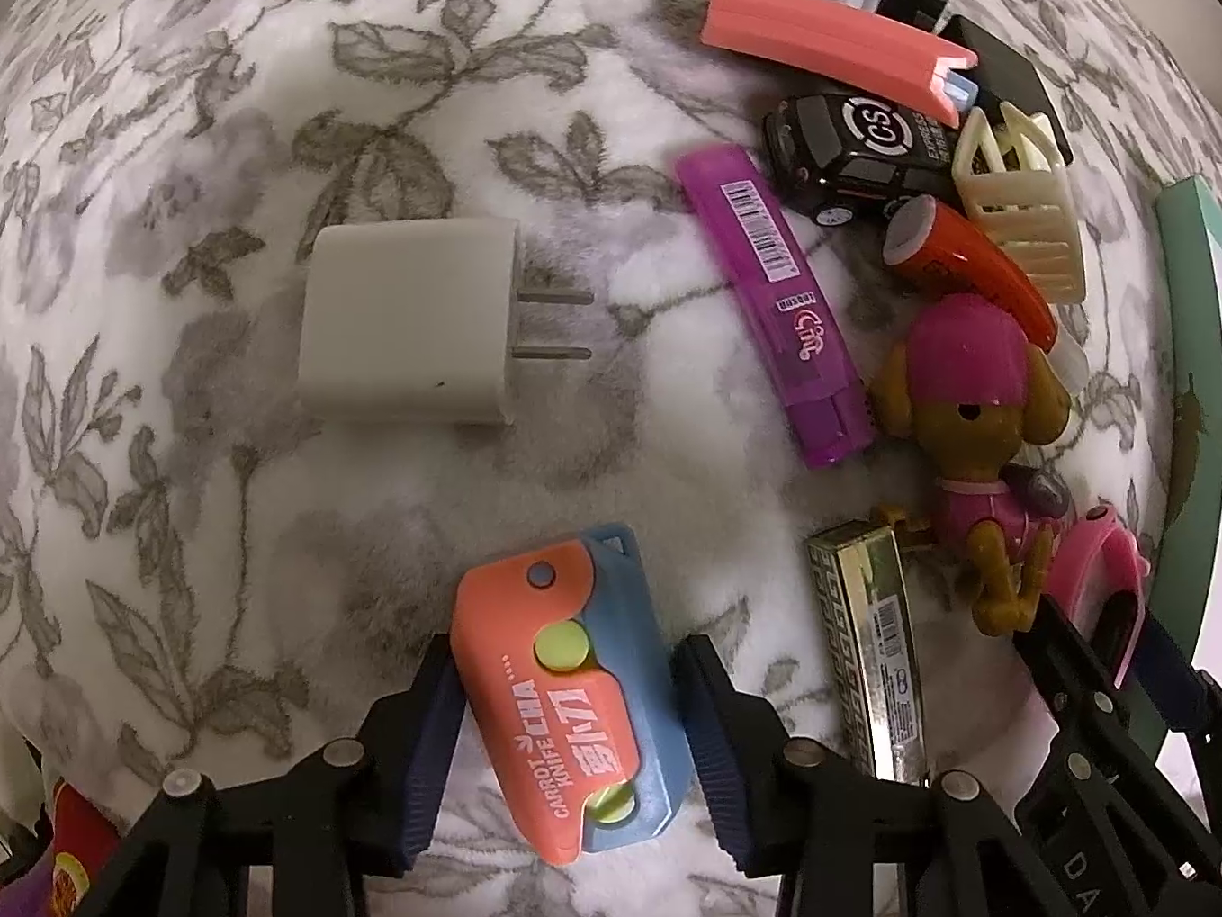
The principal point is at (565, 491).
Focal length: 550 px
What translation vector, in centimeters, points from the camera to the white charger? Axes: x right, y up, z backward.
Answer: [-2.9, 3.6, -9.5]
